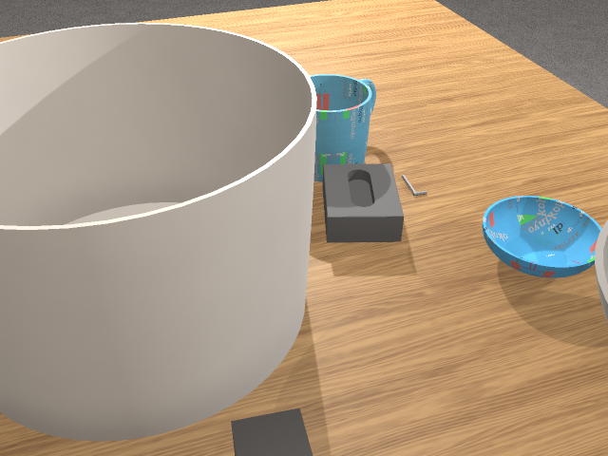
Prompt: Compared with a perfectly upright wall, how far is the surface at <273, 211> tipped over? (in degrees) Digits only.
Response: 1

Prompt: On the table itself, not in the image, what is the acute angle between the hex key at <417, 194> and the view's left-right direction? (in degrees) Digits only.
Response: 76

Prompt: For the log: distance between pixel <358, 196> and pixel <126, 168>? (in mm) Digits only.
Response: 193

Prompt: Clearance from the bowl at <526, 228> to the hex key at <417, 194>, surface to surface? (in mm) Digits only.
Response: 71

